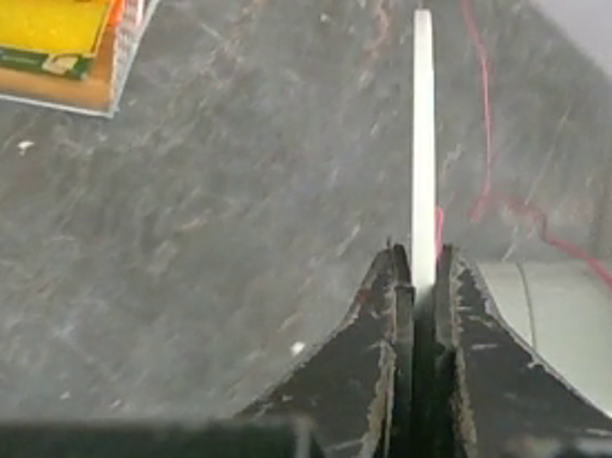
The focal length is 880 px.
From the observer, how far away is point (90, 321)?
51.0cm

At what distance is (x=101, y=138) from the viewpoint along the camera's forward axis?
568mm

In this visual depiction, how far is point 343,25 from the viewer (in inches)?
27.81

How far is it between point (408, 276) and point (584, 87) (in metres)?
0.728

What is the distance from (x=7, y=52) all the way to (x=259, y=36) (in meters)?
0.192

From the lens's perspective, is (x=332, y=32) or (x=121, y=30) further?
(x=332, y=32)

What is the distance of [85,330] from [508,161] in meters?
0.365

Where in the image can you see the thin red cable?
[477,41]

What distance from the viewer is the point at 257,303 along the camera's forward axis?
554 millimetres

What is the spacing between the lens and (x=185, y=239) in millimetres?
558

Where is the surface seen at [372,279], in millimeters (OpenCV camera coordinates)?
(10, 7, 128)

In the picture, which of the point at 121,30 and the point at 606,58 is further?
the point at 606,58

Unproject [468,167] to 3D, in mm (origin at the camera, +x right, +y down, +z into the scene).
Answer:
(129, -49, 684)

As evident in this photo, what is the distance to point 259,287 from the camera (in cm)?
56.0

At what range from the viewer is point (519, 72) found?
2.522 ft

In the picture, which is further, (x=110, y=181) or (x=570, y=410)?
(x=110, y=181)

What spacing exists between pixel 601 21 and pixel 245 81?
1.318 feet

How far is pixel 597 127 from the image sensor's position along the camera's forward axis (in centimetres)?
77.6
